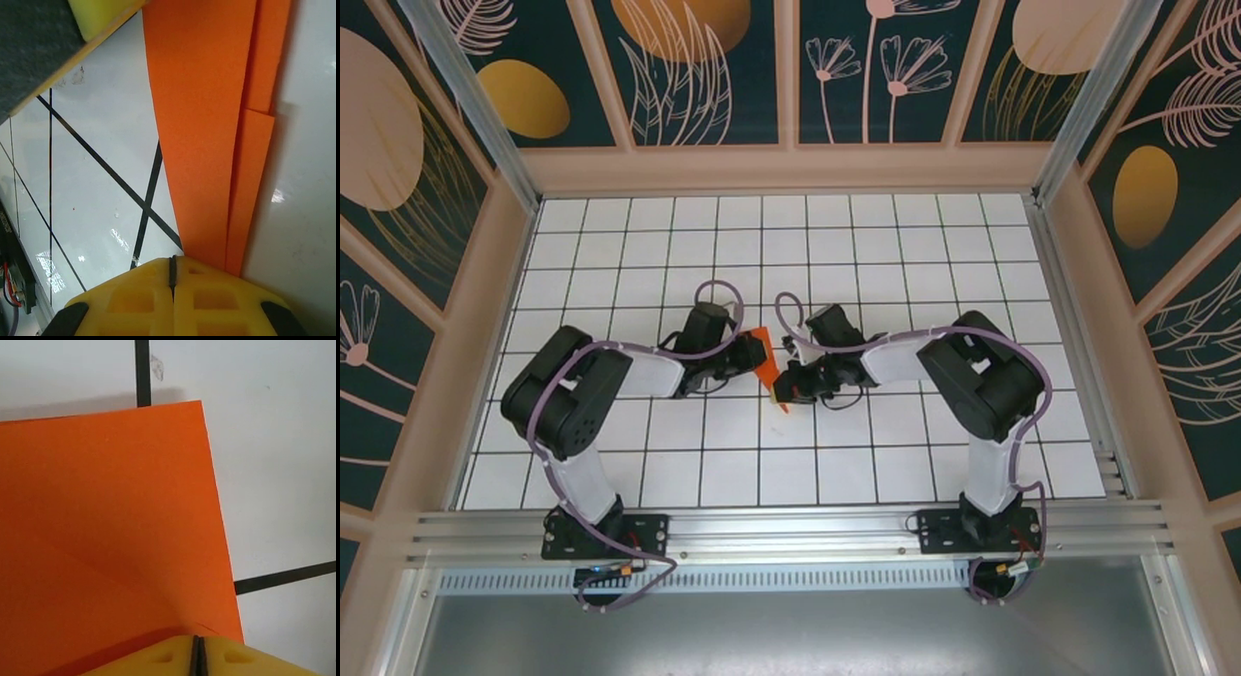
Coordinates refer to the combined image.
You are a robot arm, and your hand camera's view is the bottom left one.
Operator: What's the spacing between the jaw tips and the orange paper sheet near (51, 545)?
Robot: around 42 millimeters
